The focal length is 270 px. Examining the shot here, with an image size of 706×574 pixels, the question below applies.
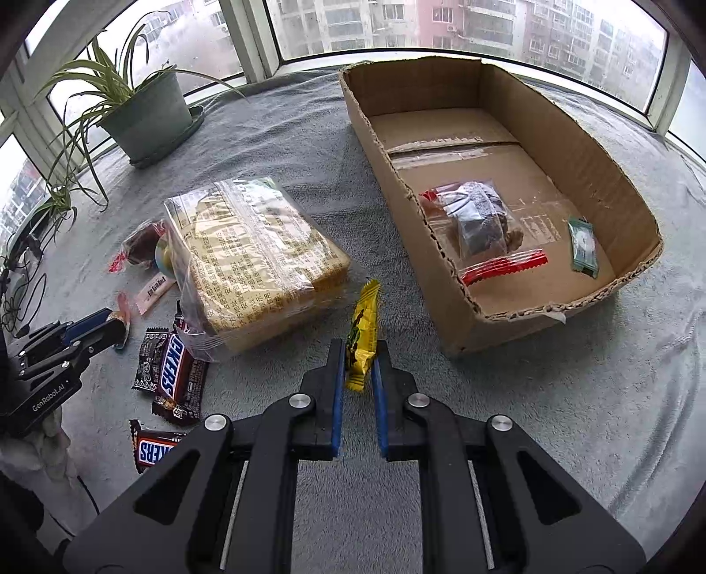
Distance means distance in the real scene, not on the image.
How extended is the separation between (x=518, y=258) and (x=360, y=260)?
0.095m

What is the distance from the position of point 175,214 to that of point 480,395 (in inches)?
7.61

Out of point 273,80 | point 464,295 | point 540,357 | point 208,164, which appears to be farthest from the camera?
point 273,80

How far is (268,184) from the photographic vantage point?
17.4cm

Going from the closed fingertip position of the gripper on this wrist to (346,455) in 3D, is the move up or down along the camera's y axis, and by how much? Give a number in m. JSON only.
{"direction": "down", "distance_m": 0.053}

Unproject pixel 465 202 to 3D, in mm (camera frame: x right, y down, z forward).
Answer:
(62, -43, 139)

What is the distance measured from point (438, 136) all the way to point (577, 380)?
226 mm

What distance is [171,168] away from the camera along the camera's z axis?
27.2 centimetres

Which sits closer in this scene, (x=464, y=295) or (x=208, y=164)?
(x=464, y=295)

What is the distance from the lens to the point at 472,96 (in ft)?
0.769

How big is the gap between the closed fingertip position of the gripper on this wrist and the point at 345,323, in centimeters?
2.6

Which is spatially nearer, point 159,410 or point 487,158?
point 159,410

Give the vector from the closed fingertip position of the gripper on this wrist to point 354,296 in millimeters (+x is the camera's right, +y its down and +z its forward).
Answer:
(-1, -26, 29)

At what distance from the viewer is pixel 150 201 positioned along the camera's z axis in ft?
0.806

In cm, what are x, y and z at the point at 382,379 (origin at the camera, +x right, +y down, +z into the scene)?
(1.0, 3.5, 9.1)

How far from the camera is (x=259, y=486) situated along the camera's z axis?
0.045 meters

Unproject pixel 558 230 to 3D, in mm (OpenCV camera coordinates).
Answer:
(149, -35, 155)

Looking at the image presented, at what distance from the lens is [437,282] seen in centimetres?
11.0

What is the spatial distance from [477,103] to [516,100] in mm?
61

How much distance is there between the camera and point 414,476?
4.25 inches

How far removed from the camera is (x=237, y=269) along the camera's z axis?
4.70 inches

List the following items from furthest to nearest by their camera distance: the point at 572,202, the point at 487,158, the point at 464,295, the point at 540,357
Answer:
the point at 487,158 > the point at 572,202 > the point at 540,357 > the point at 464,295

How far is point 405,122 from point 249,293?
222 millimetres

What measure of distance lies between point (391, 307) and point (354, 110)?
14.0 cm

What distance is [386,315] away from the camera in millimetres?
149

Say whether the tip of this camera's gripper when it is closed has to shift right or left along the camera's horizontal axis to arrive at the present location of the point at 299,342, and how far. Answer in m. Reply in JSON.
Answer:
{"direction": "left", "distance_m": 0.032}

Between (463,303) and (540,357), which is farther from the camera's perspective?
(540,357)
